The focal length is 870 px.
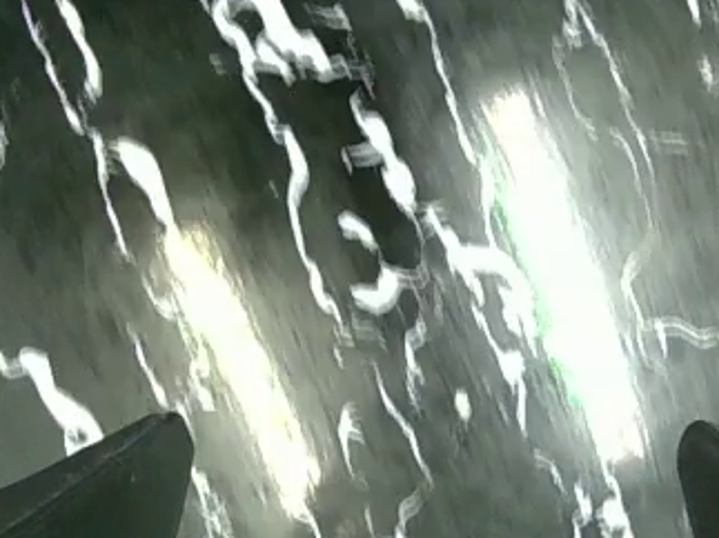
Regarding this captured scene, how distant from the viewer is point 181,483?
0.490 feet

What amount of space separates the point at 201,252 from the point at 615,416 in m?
0.148

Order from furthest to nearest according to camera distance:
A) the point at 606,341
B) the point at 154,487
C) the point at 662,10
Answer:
the point at 606,341, the point at 662,10, the point at 154,487

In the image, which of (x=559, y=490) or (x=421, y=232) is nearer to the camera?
(x=421, y=232)

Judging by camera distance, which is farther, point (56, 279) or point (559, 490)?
point (559, 490)

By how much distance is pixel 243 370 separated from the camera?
282 mm

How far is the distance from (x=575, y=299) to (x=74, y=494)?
7.97 inches

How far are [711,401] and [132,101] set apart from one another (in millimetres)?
211

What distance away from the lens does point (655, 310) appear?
0.281 m

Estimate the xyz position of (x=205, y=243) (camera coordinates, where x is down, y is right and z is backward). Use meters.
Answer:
(-0.007, -0.046, -0.272)

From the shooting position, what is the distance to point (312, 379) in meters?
0.283

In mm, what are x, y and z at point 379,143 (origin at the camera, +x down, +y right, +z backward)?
(-38, 7, -267)

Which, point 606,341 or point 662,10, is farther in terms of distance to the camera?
point 606,341

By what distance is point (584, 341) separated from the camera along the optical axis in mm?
283

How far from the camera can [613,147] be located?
269mm

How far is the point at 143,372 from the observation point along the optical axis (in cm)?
28.1

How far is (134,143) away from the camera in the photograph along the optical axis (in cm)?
26.5

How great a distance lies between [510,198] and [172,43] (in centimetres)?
11.0

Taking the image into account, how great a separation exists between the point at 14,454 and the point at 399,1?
186mm

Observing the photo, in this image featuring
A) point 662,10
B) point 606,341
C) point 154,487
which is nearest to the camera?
point 154,487

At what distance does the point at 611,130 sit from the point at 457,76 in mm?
51

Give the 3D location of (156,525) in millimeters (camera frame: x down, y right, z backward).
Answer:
(40, -31, -135)

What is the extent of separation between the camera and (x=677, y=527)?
0.984ft
